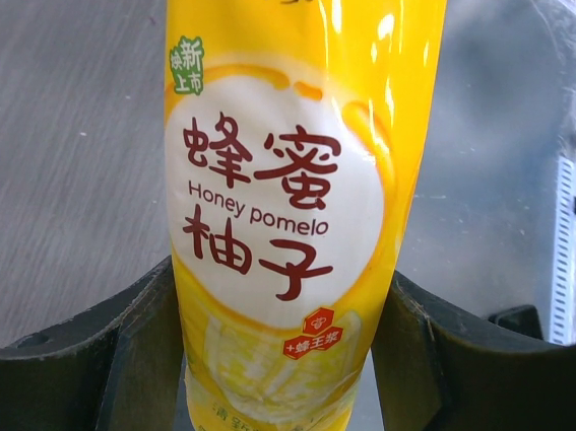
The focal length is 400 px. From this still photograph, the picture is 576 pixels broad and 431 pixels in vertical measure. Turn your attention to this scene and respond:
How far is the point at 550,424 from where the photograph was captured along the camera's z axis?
50 mm

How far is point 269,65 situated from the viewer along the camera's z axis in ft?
0.234

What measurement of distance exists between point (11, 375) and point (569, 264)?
2.226ft

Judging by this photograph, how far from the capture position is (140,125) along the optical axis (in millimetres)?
339

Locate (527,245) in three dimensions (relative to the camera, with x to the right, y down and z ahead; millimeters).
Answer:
(322, 41, 532)

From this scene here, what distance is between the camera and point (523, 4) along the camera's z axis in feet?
2.031

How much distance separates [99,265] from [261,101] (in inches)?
11.04

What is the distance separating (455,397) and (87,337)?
0.224 ft

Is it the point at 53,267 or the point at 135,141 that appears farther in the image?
the point at 135,141

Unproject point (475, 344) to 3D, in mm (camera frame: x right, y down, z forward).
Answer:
(33, 22, 69)

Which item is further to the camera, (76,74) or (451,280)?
(451,280)

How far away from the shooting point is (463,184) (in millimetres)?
496

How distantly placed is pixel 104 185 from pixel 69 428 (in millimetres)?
285

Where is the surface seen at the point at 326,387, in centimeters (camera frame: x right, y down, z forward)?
(1.1, 4.9, 11.3)

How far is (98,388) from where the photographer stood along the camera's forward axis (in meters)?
0.071

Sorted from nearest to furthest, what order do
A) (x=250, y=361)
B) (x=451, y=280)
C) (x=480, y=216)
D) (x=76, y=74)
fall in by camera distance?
(x=250, y=361) → (x=76, y=74) → (x=451, y=280) → (x=480, y=216)

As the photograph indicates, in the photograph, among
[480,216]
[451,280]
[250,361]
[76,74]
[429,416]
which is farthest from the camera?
[480,216]

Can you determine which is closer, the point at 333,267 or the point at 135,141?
the point at 333,267

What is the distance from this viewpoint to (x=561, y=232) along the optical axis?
56.9cm

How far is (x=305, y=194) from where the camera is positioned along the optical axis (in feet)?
0.262

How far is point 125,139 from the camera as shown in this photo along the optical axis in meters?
0.332

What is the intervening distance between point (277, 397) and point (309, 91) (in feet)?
0.273
